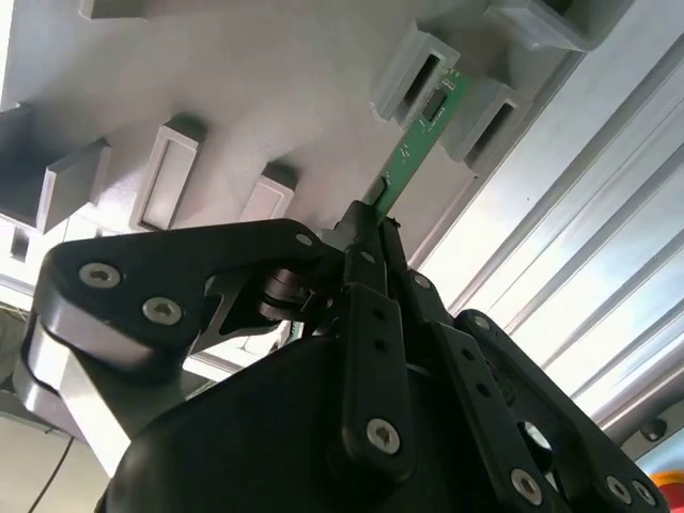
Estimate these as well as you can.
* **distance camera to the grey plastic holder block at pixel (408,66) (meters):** 0.16
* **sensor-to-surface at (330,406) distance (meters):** 0.07
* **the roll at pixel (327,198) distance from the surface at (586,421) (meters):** Roll not visible
